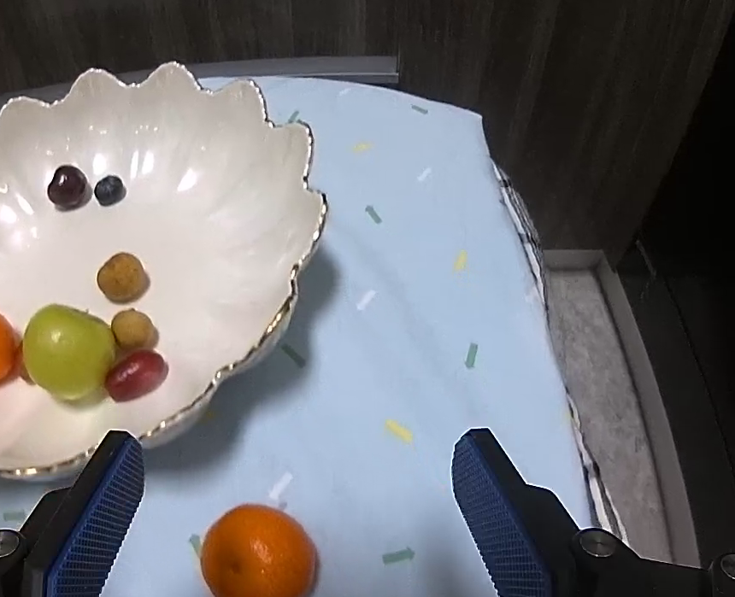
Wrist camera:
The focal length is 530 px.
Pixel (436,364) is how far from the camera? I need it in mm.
Approximately 274 mm.
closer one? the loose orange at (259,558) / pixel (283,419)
The loose orange at (259,558) is closest.
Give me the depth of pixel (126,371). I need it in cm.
Pixel (126,371) sits about 24.0 cm away.
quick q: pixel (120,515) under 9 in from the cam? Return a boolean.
true
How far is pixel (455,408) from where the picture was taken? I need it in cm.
It's 25.9 cm away.
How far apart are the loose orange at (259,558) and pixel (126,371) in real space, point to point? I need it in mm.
About 118 mm.
